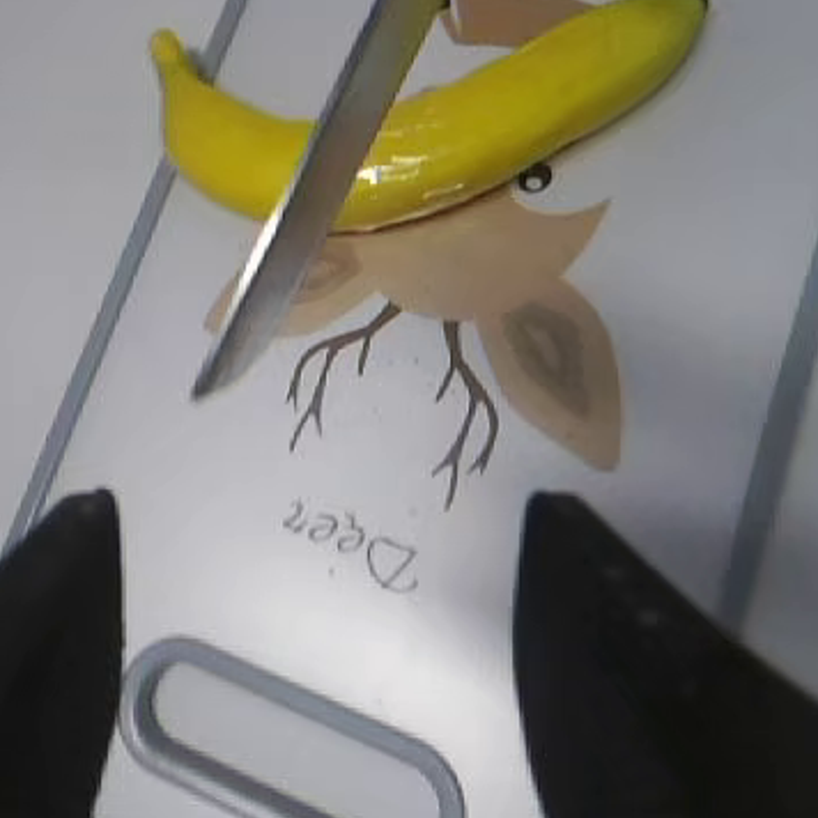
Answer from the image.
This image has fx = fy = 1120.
Prompt: how far sideways is the banana from the tool tip
Use a full sentence.
Response: The TCP must translate sideways to align with the banana, by 4.5 centimeters right.

Prompt: If we only count the gripper's forward direction, how far is the banana from the fingertips? Use a full sentence.
Response: Counting only the direction the gripper points, the banana is ahead of the jaw tips by 23.8 centimeters.

